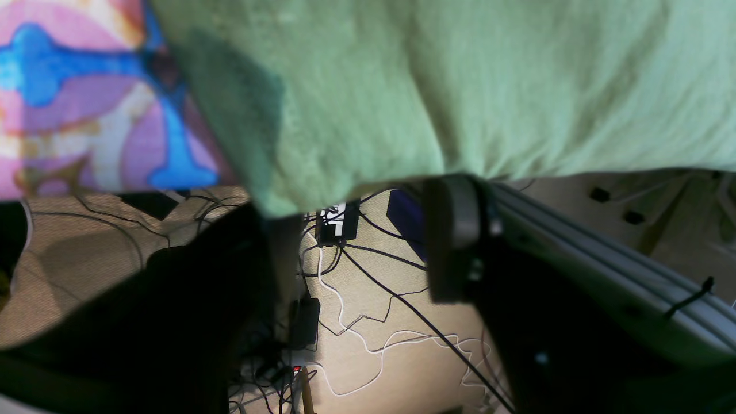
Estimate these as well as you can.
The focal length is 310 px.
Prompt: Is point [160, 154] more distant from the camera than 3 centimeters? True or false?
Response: true

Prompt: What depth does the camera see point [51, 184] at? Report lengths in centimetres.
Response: 6.1 centimeters

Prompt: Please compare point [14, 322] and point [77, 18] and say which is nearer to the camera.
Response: point [77, 18]

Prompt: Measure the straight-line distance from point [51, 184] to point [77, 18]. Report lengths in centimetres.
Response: 3.2 centimeters

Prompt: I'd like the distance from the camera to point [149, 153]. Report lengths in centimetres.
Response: 6.0 centimeters

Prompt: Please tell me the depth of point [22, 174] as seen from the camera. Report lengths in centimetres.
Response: 5.7 centimeters

